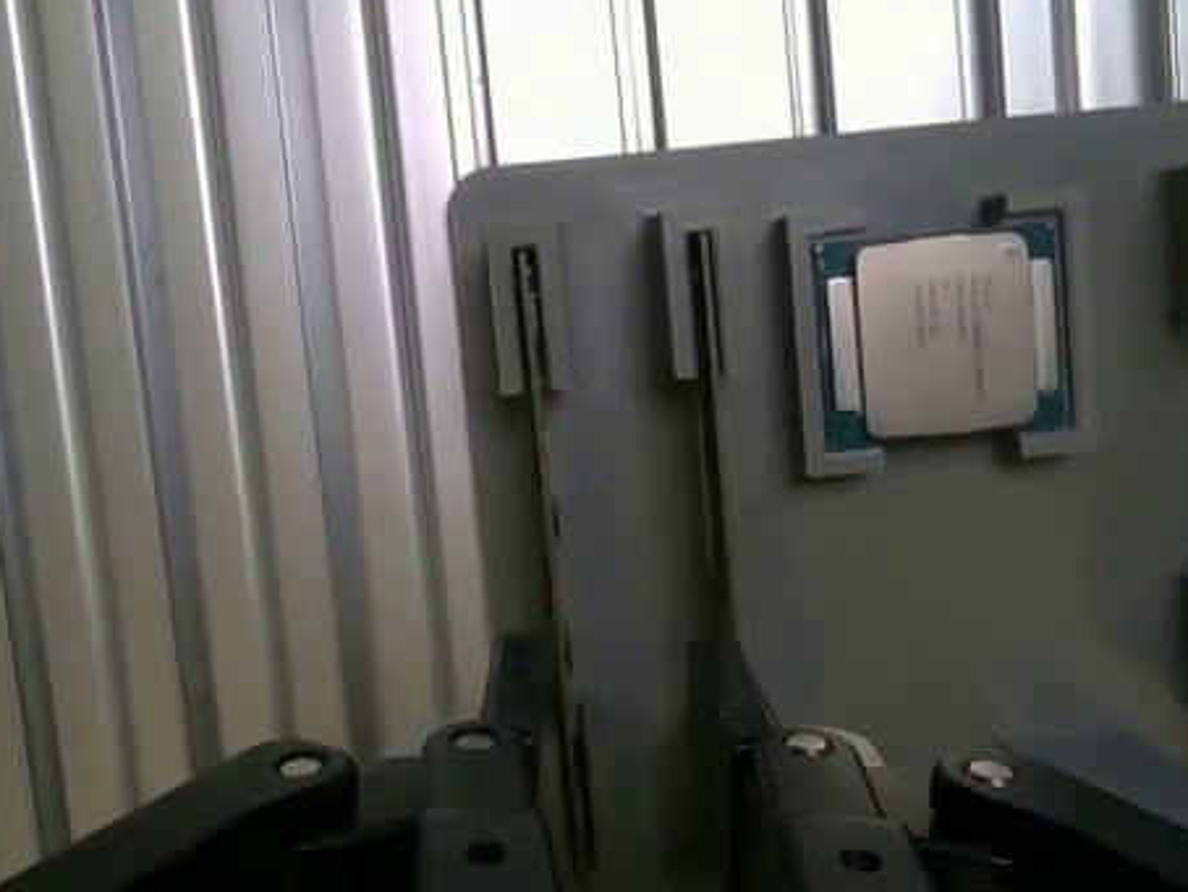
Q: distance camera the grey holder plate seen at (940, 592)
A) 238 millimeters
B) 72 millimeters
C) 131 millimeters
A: A)
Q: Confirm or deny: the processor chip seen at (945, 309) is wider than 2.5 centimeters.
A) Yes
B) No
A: A)
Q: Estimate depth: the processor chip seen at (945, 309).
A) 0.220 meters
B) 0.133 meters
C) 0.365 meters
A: A)
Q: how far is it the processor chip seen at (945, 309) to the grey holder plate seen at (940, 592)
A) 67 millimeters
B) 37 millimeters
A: A)
